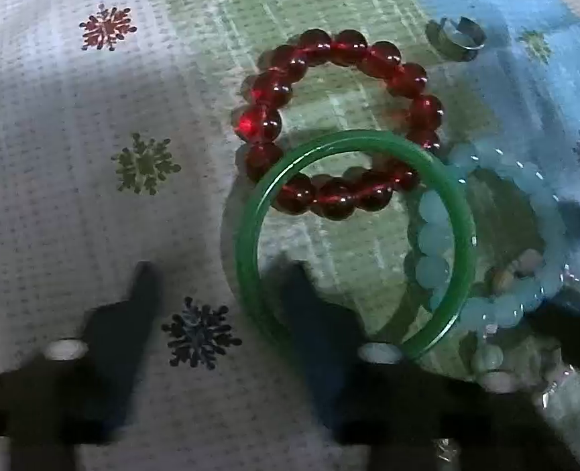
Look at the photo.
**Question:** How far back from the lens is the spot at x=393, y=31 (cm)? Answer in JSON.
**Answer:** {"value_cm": 15.0}

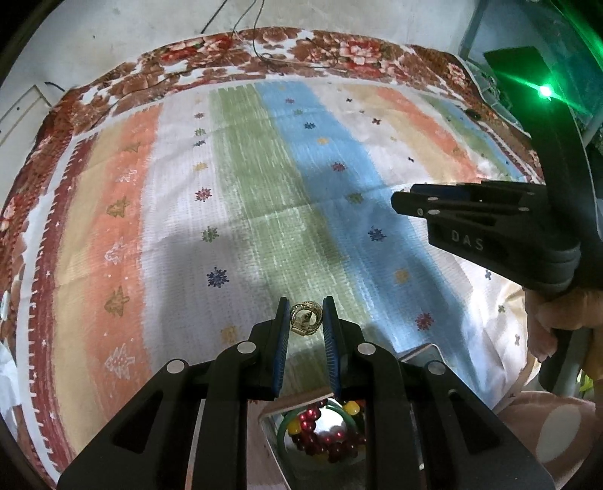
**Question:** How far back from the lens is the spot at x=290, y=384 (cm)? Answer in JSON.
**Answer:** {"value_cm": 18.5}

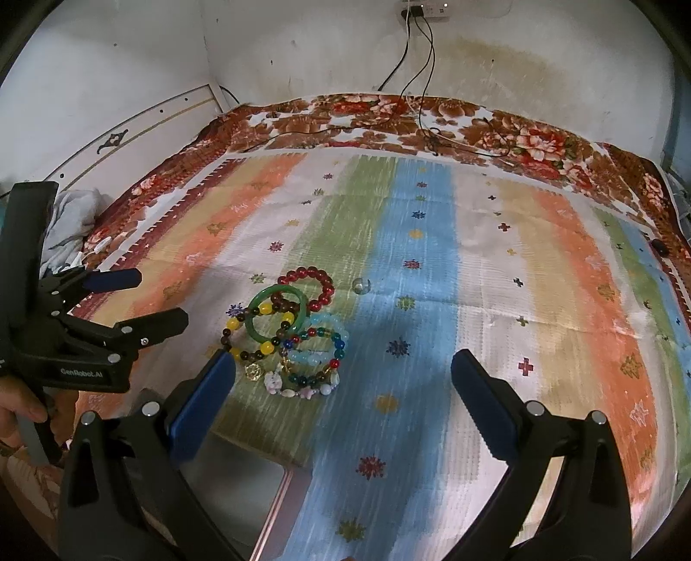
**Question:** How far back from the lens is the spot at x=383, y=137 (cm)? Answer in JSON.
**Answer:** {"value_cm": 67.1}

